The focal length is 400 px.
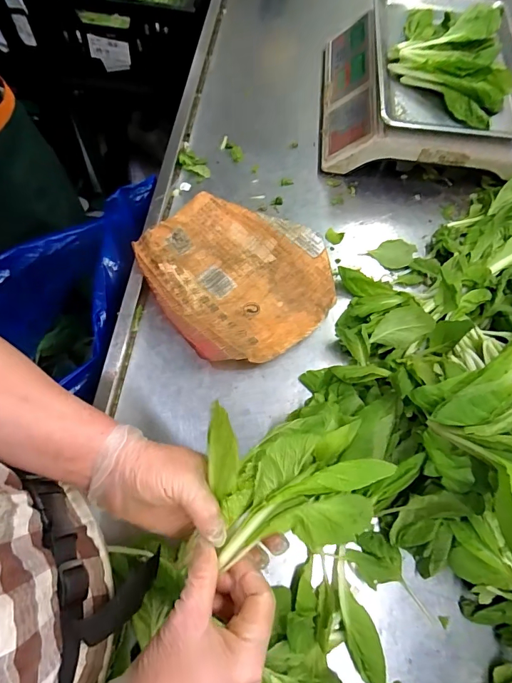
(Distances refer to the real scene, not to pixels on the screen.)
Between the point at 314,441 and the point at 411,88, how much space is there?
23.05 inches

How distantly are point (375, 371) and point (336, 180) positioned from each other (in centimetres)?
35.8

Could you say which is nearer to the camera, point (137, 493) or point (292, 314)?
point (137, 493)

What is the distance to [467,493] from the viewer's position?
1.373ft

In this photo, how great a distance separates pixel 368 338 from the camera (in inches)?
21.32

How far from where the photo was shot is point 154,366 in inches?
21.74

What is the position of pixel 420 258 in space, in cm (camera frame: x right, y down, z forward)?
(25.4, -12.9, 62.4)

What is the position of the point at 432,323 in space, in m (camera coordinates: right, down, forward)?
(0.236, -0.025, 0.540)

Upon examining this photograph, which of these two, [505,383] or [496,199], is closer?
[505,383]

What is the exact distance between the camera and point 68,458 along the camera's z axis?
12.70 inches

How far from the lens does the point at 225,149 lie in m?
0.69

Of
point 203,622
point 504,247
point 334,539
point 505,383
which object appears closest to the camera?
point 203,622

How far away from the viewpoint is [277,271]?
604mm

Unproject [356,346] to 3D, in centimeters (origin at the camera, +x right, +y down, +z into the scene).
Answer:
(13.6, 0.6, 54.5)

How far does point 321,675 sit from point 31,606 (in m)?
0.33

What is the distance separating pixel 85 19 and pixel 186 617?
1.13m

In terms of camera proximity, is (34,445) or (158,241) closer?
(34,445)

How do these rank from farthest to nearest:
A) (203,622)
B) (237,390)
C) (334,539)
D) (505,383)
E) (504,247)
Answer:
(504,247) → (237,390) → (505,383) → (334,539) → (203,622)

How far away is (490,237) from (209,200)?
0.43 meters

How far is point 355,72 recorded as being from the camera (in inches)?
27.37

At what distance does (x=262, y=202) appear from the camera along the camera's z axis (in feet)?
2.15

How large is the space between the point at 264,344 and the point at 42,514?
327mm

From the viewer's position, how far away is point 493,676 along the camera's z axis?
437 millimetres
